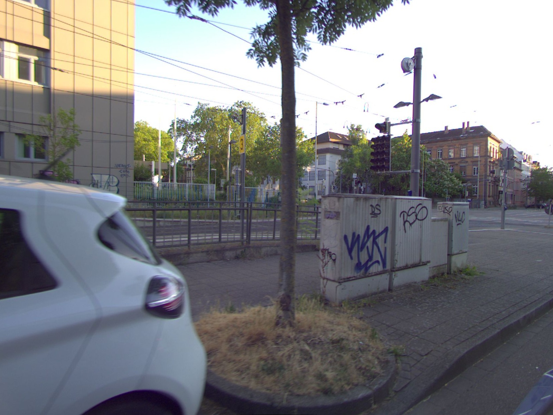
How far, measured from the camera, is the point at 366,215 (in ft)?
15.2

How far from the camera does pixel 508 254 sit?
912 centimetres

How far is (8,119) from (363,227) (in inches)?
945

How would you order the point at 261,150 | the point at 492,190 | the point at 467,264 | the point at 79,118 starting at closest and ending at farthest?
the point at 467,264
the point at 79,118
the point at 261,150
the point at 492,190

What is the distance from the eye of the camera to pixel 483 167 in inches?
2932

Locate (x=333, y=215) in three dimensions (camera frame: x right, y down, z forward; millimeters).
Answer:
(748, 102, 4504)

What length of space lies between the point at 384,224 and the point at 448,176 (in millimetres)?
69427

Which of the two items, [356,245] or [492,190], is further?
[492,190]

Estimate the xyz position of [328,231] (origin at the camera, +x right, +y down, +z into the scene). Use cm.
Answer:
(69, 31, 457)

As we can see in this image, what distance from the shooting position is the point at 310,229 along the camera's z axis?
3459 millimetres

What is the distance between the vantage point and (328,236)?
4.54 m

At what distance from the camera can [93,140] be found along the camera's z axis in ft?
77.0

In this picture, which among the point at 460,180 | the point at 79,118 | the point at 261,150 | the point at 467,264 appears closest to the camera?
the point at 467,264

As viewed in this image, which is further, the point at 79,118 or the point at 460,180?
the point at 460,180

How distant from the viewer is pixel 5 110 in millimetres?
20490

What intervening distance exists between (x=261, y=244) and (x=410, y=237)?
3474mm

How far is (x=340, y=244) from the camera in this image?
4.39 m

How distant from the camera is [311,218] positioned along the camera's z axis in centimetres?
337

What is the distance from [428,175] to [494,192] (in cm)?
2393

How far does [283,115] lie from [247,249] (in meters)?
4.75

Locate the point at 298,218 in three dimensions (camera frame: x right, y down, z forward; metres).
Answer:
(0.21, 0.10, 3.31)

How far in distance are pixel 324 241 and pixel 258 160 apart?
190 ft

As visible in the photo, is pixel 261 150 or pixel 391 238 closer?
pixel 391 238
